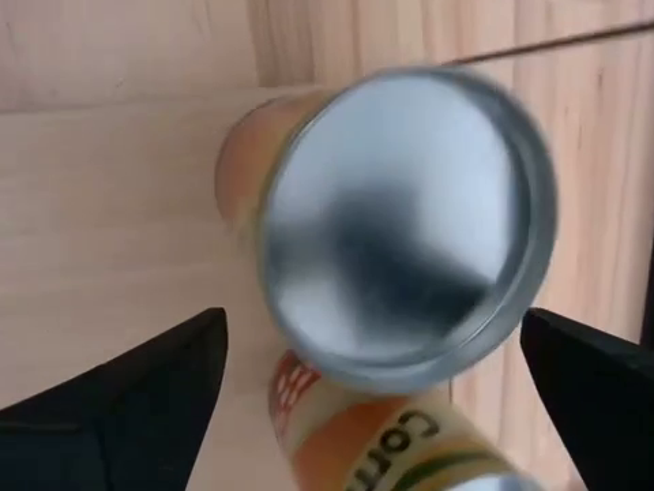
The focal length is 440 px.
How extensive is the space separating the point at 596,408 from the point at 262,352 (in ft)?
0.457

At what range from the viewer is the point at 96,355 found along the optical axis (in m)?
0.172

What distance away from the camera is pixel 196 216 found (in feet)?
0.561

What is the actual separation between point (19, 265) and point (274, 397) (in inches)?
4.23

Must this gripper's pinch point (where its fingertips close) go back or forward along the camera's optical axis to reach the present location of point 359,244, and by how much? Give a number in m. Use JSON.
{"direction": "back", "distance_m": 0.019}

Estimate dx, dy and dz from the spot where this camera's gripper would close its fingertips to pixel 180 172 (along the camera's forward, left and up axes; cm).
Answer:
(5.7, 6.8, 4.6)

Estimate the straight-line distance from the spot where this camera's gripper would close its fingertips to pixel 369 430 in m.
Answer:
0.045

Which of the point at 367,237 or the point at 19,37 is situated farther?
the point at 19,37

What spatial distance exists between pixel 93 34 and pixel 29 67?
0.028m

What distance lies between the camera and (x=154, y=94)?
7.76 inches

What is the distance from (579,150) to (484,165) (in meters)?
0.234

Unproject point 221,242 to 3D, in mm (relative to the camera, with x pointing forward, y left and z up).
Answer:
(176, 42, 1)

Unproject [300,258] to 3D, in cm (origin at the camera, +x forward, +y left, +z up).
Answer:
(8.7, 0.5, -0.3)

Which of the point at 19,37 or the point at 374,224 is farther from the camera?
the point at 19,37

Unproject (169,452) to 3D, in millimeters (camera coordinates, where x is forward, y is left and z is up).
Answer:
(77, 27, -36)

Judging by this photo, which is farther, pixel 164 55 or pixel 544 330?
pixel 164 55

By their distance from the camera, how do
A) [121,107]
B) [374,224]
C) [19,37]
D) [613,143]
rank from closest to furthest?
[374,224] → [121,107] → [19,37] → [613,143]

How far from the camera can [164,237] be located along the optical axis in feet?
0.555

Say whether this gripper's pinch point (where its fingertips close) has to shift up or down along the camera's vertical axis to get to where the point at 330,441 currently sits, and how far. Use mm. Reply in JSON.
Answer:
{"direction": "down", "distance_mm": 44}

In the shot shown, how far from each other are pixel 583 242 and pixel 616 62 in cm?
11.7

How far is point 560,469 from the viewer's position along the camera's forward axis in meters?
0.351

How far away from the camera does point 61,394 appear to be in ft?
0.213

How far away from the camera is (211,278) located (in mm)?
179

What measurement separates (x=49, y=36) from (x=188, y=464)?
0.180 meters

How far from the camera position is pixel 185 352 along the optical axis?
8.3 centimetres

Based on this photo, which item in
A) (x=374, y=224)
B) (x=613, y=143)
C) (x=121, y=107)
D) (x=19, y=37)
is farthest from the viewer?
(x=613, y=143)

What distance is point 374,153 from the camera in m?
0.086
